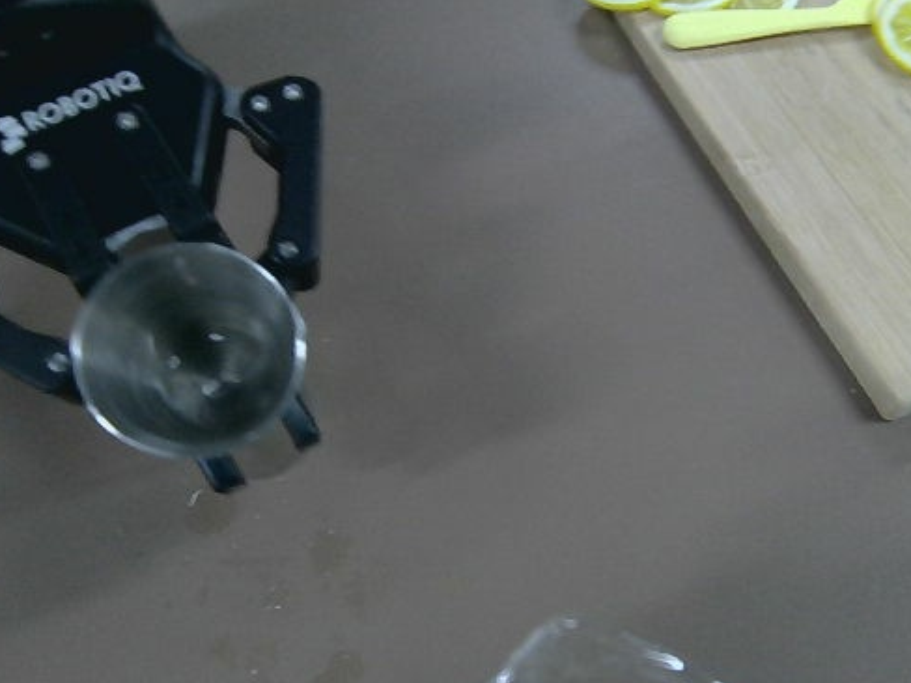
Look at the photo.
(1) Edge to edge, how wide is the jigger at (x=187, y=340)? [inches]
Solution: 2.0
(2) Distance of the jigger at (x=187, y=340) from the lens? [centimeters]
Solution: 21.7
